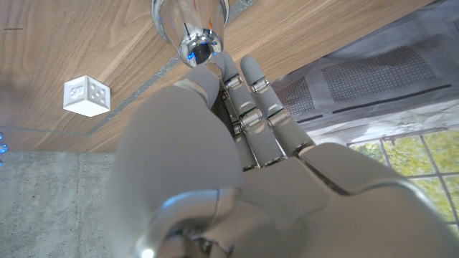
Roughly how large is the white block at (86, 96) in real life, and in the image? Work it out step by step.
Real size: about 7.7 cm
Edges: (86, 75), (86, 115)
Size in pixels = 115 - 75 = 40 px
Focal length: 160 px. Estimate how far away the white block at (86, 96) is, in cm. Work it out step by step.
Distance from the camera = focal length * real size / size in pixels = 160 * 7.7 / 40 = 30.8 cm
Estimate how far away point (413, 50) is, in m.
0.33
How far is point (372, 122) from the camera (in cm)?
31.5
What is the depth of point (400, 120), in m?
0.30
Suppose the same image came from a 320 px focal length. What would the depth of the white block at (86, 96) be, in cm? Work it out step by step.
Distance from the camera = focal length * real size / size in pixels = 320 * 7.7 / 40 = 61.6 cm
